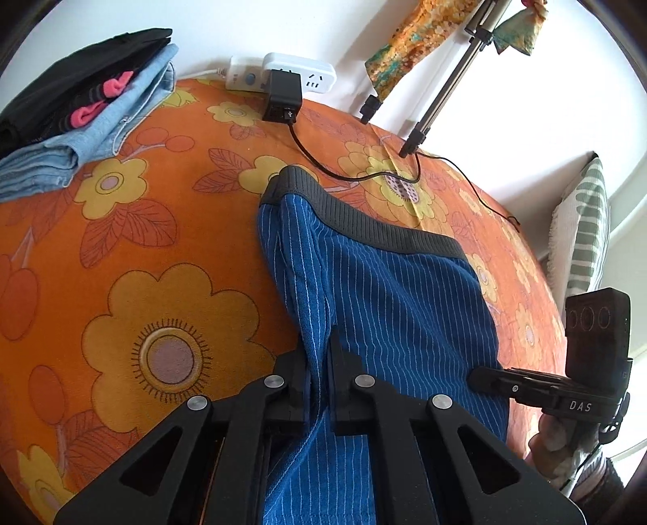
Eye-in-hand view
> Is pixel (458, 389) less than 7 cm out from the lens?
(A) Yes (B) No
(B)
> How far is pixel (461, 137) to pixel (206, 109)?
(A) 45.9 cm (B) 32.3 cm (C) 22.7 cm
(A)
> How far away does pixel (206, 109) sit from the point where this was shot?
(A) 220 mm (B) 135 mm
(A)
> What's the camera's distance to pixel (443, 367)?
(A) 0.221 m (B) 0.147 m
(B)
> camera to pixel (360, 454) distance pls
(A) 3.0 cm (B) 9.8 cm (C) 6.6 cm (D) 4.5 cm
(B)
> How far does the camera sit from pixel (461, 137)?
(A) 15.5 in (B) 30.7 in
(A)
